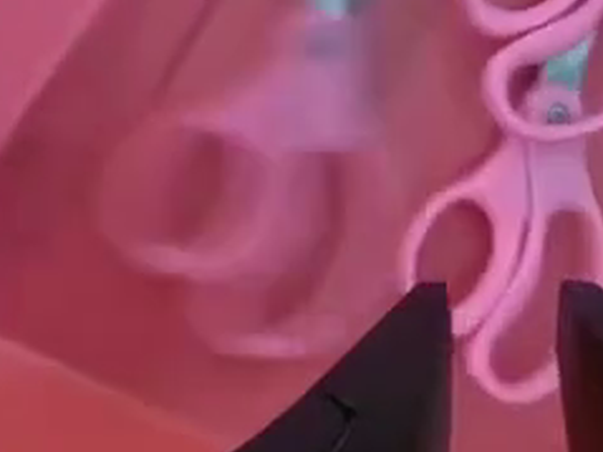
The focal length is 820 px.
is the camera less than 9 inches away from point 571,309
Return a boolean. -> True
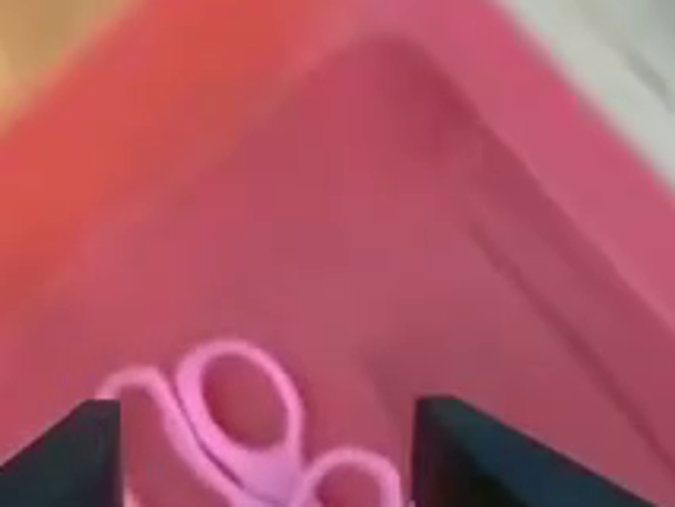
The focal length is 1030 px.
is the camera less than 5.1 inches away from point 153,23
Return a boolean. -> False
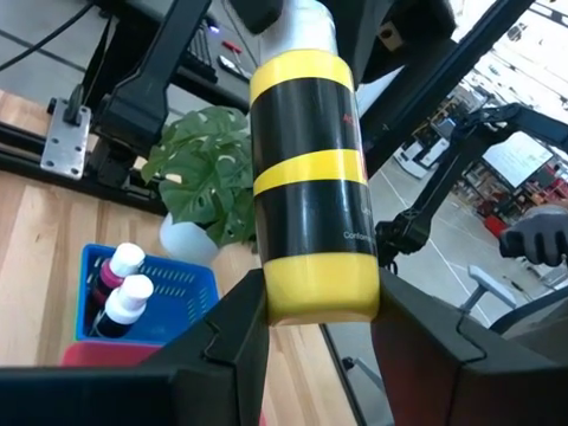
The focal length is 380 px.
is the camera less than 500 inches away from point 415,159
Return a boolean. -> True
